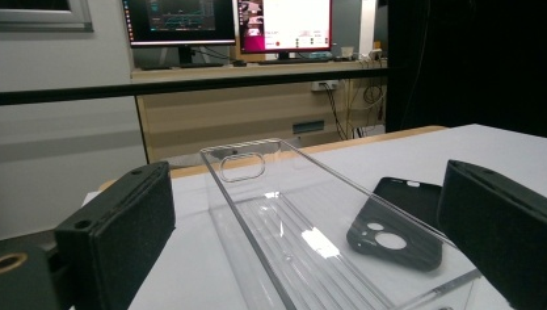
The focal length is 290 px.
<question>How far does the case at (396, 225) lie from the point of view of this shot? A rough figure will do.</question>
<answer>18 centimeters</answer>
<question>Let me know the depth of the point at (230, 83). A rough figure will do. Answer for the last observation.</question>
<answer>113 centimeters</answer>
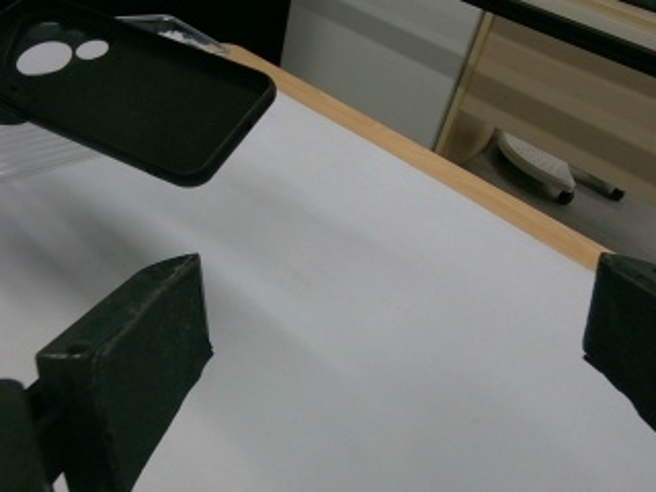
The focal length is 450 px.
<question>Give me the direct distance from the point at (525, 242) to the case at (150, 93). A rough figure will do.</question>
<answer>33 centimeters</answer>
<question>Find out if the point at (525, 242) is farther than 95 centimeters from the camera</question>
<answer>no</answer>
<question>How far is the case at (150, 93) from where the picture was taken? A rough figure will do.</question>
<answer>24 centimeters</answer>
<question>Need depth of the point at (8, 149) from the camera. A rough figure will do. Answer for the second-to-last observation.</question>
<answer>113 centimeters</answer>
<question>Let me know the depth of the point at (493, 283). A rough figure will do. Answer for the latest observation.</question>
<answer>35 centimeters</answer>
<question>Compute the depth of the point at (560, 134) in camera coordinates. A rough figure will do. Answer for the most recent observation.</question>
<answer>130 centimeters</answer>
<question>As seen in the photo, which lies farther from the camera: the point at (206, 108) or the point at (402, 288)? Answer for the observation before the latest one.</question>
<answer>the point at (206, 108)</answer>
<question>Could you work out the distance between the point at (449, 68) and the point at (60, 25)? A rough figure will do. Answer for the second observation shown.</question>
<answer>133 centimeters</answer>
